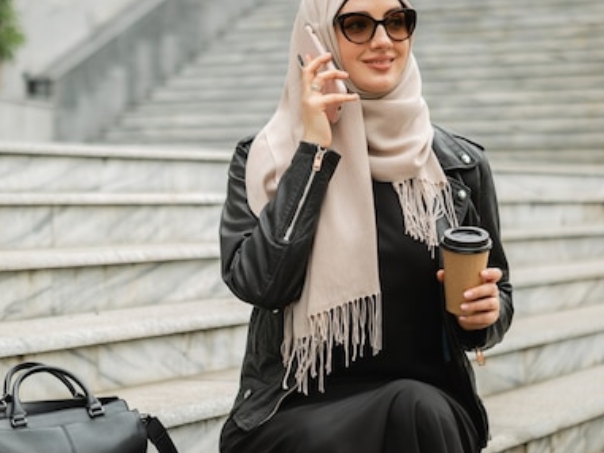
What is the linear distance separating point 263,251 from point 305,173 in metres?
0.19

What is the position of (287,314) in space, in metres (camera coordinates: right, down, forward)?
(-0.03, 0.20, 3.09)

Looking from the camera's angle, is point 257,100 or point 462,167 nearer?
point 462,167

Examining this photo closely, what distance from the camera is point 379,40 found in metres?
3.08

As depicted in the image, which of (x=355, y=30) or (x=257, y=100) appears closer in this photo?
(x=355, y=30)

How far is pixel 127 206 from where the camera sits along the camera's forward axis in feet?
18.5

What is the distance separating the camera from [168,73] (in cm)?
1420

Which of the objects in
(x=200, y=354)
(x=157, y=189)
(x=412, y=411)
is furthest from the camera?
(x=157, y=189)

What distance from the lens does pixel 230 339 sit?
4.83 m

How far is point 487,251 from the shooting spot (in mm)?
2851

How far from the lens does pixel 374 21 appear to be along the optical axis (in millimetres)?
3077

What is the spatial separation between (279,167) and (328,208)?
0.50 feet

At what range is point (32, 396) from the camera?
4.07 meters

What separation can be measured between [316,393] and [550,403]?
7.50ft

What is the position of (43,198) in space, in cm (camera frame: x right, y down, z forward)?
(-98, -11, 521)

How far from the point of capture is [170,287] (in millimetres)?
5186

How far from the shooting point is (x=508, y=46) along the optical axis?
13760mm

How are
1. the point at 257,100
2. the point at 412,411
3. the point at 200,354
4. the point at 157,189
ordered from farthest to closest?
the point at 257,100 > the point at 157,189 > the point at 200,354 > the point at 412,411

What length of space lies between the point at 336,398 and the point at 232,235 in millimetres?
438

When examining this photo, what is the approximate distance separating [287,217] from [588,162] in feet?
30.1

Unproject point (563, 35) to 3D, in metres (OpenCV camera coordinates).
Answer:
(2.61, -1.91, 13.83)

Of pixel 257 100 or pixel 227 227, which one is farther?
pixel 257 100

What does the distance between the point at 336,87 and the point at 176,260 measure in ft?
7.28
